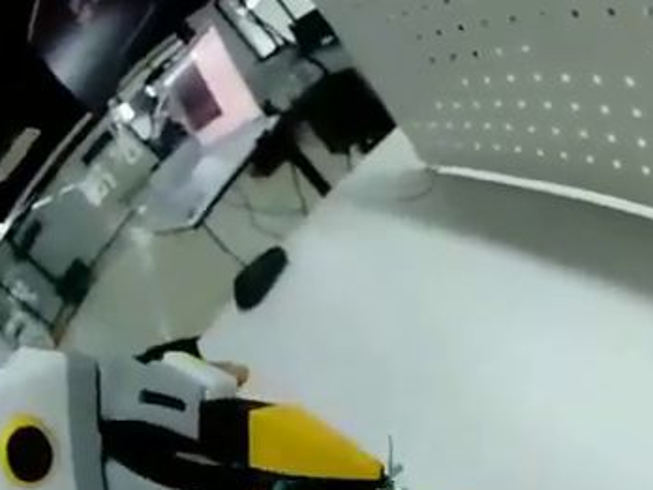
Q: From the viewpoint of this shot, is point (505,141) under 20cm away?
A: No
